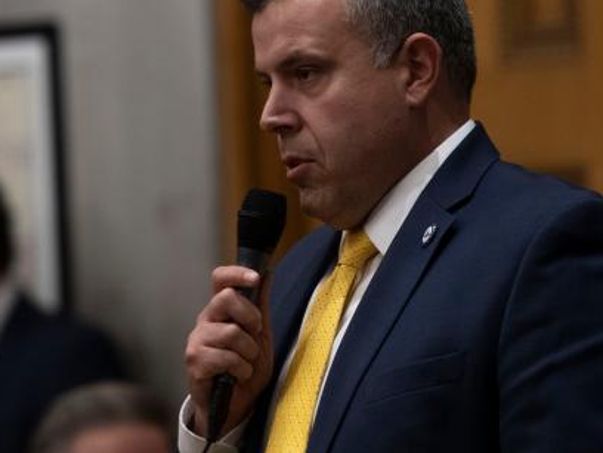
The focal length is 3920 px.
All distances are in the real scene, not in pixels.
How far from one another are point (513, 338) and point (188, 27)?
5293mm

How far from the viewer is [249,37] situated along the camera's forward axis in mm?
9129

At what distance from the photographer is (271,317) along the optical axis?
15.3 ft

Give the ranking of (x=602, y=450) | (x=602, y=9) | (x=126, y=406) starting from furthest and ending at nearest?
(x=602, y=9)
(x=126, y=406)
(x=602, y=450)

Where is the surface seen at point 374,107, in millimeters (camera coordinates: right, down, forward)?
(79, -128, 4229)

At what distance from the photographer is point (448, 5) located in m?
4.38

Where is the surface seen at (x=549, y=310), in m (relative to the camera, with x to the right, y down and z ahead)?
(0.25, 0.09, 3.99)

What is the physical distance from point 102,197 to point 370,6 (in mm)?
5263

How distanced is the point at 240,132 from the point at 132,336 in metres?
0.59

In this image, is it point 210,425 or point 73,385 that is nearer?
point 210,425

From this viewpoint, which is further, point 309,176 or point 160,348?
point 160,348

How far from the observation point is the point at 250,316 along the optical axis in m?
4.19

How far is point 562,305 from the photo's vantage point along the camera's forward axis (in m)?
4.00

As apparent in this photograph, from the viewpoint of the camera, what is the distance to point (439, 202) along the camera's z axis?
4.29 m

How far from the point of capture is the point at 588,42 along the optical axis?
8.52 m

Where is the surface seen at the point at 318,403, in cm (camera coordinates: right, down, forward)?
(2, 19, 424)

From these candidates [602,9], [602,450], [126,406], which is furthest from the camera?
[602,9]

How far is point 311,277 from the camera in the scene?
467cm

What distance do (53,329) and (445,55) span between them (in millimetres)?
4565

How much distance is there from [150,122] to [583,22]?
1.26 metres

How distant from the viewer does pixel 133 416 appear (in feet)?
22.8

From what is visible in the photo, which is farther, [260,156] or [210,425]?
[260,156]

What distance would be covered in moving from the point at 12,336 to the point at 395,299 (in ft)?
15.1
